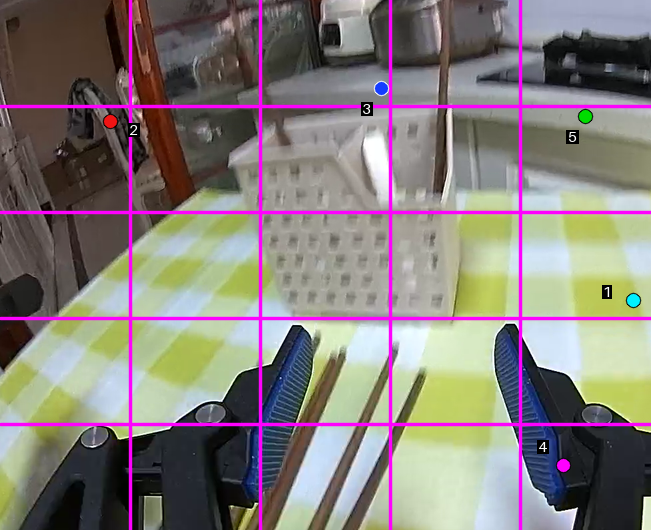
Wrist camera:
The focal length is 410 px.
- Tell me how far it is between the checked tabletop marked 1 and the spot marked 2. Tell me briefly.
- Around 234.1 cm, point to point.
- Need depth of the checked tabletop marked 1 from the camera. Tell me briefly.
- 26.1 cm, roughly.
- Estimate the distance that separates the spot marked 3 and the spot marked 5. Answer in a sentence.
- It comes to 38.9 cm.
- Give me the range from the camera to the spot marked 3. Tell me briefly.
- 70.3 cm.
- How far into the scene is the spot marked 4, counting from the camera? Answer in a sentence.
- It's about 6.0 cm away.
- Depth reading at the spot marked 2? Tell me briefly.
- Depth: 192.7 cm.
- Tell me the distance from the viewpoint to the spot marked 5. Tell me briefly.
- Looks like 41.7 cm.
